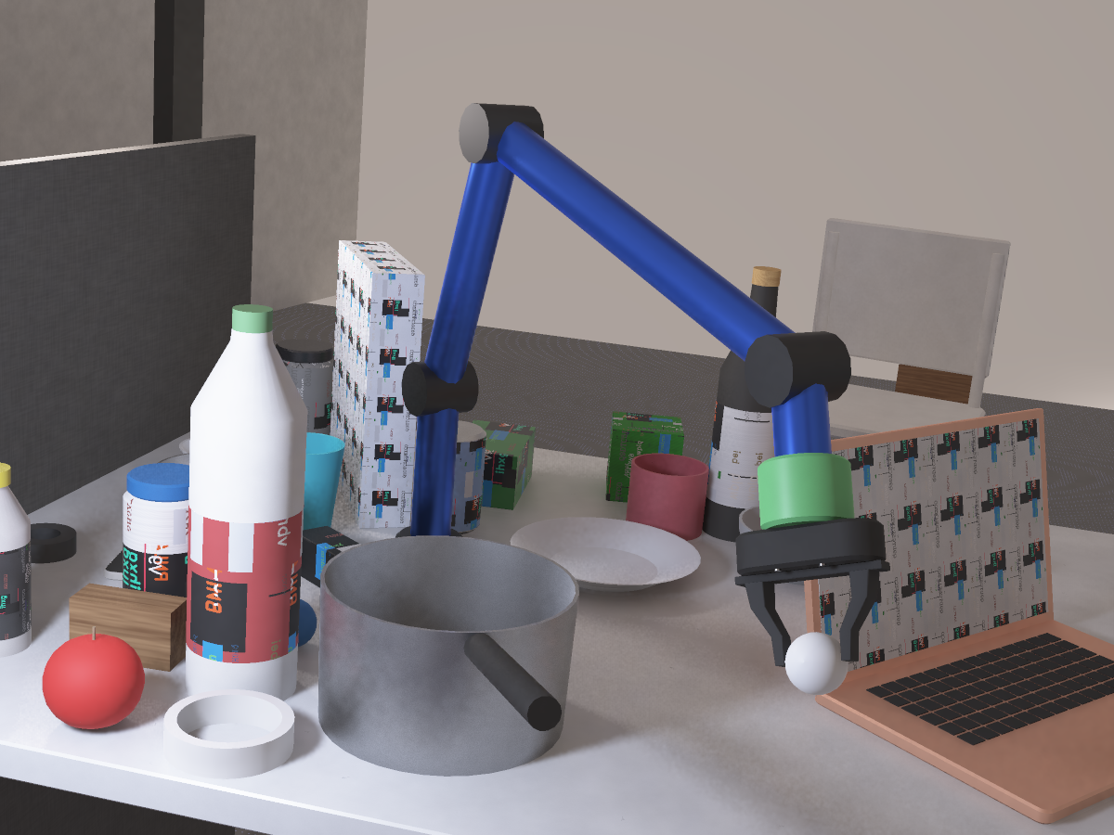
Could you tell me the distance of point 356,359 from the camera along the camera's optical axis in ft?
5.17

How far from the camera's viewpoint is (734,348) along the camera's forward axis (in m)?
1.09

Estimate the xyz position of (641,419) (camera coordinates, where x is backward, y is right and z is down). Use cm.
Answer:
(-175.6, 10.1, 0.3)

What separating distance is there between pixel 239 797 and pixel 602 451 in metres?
3.44

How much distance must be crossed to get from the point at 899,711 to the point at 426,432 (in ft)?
1.68

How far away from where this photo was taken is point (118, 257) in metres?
1.63

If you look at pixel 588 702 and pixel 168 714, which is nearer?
pixel 168 714

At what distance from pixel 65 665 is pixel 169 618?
12.8 centimetres

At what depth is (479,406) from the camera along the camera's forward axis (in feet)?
15.86

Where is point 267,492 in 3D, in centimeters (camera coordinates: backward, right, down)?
(-110.4, -21.8, 5.6)

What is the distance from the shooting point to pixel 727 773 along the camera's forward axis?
1.11 metres

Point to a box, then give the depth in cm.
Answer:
[375,379], 152.5 cm

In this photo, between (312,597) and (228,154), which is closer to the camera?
(312,597)

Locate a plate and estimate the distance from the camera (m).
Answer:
(610, 551), 1.551 m

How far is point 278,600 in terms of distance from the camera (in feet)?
3.73

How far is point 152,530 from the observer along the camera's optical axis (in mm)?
1215

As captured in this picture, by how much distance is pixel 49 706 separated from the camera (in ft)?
3.53

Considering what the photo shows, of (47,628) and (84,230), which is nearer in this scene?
(47,628)

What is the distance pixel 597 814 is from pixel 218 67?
481.6 centimetres
